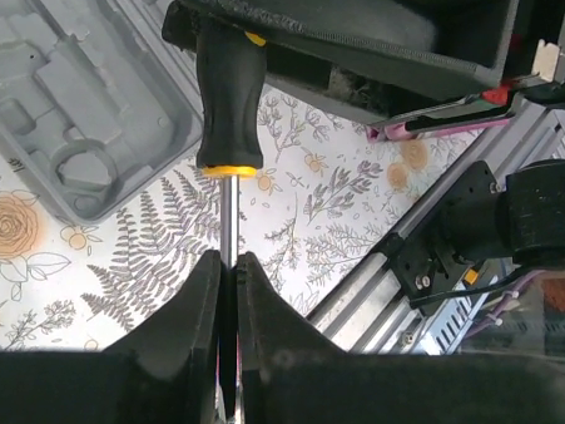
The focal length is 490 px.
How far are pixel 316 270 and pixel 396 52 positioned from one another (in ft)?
1.014

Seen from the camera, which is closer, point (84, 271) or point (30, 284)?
point (30, 284)

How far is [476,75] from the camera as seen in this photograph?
0.117 metres

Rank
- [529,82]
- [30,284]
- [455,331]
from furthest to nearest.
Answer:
[455,331], [30,284], [529,82]

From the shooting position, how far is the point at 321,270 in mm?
415

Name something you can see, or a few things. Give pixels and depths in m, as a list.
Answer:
- black-and-orange screwdriver (233, 94): 0.125 m
- open grey case (24, 57): 0.290 m

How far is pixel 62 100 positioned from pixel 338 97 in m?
0.211

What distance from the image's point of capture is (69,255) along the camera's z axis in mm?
298

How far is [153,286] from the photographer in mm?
327

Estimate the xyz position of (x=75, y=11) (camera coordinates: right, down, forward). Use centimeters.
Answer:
(-14.2, -13.8, 32.0)

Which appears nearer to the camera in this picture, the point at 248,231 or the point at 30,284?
the point at 30,284

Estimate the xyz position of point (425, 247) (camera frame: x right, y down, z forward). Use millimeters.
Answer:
(135, 34, 480)

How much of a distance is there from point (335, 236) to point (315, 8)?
322mm

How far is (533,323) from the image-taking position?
0.599m

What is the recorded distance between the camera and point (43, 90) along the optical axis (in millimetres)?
293

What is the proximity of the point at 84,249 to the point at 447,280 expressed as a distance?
1.128ft

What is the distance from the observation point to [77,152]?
301 millimetres

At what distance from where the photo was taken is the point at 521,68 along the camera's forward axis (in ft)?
0.414
